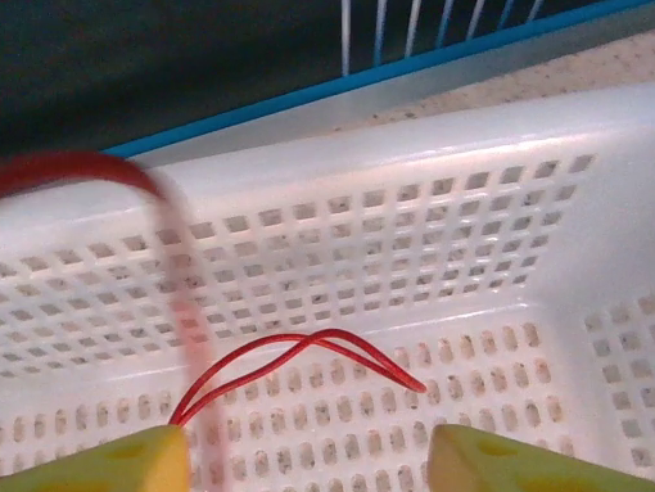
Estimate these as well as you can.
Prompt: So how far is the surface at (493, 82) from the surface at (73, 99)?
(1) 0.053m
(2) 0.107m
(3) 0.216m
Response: 3

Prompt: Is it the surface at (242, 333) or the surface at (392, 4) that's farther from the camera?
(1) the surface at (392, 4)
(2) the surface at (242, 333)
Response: 1

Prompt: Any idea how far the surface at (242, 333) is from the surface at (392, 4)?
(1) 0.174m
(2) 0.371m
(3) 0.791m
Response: 1

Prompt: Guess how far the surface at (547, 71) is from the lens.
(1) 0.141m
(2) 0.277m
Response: 2

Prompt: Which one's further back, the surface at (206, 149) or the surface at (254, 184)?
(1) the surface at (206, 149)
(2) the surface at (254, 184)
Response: 1

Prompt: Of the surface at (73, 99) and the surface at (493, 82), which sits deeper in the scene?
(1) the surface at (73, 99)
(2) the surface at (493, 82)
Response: 2

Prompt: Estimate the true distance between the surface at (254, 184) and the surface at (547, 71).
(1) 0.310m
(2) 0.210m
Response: 2

